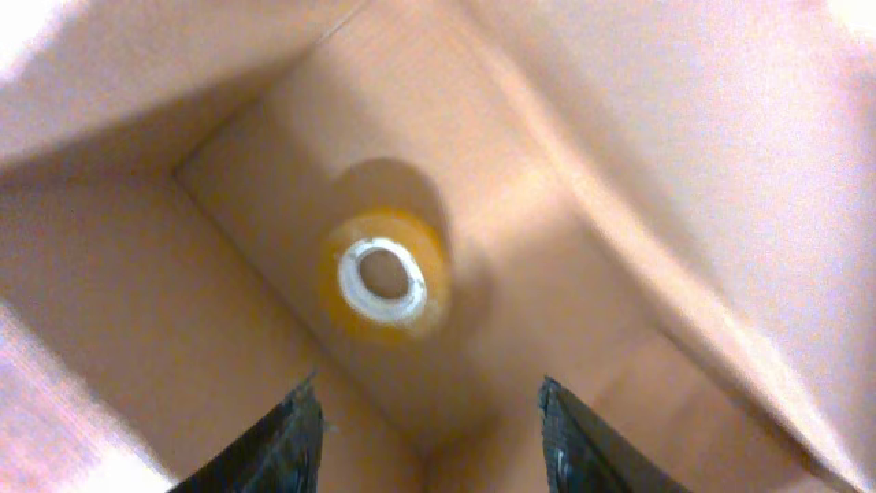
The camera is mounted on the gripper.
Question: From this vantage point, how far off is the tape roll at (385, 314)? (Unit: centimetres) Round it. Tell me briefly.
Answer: Roughly 20 centimetres.

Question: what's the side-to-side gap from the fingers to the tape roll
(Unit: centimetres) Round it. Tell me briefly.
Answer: 2 centimetres left, more or less.

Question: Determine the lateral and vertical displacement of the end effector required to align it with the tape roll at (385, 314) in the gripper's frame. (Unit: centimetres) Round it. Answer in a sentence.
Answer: You'd move 2 centimetres left and 4 centimetres down.

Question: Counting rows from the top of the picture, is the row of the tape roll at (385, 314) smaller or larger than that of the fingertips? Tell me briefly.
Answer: The row number is smaller for the tape roll at (385, 314).

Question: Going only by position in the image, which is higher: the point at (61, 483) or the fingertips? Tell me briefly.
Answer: The fingertips are higher in the image.

